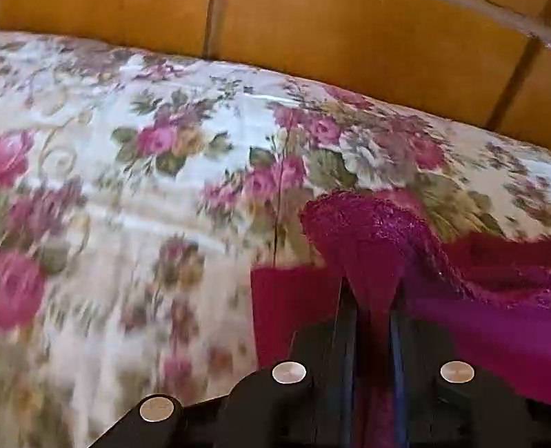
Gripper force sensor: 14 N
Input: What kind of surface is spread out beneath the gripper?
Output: It is a pale fabric printed with pink flowers and green leaves.
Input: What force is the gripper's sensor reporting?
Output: 14 N
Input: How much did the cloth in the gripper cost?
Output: I can't tell its price from the photo.
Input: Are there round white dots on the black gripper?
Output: Yes, there are round white dots on the gripper.
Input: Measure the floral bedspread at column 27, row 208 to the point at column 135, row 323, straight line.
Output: About 13.0 centimeters.
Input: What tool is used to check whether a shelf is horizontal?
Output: A spirit level
